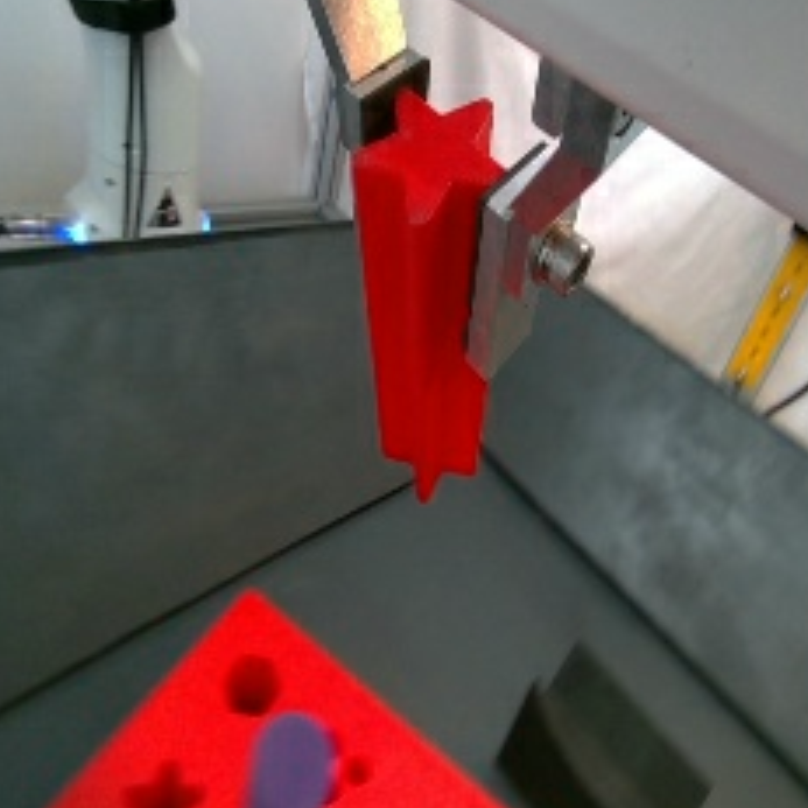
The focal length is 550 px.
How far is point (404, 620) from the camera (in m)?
0.47
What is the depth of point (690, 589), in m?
0.54
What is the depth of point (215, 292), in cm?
45.7
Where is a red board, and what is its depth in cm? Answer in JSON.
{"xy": [180, 764], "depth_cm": 30.2}
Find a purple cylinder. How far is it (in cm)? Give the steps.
Location: (292, 757)
Endpoints: (255, 774), (331, 782)
Size in pixels = sqrt((331 - 255)**2 + (782 - 774)**2) = 76 px
True size ~ 3.0 cm
Distance = focal length * true size / size in pixels = 550 * 3.0 / 76 = 21.7 cm
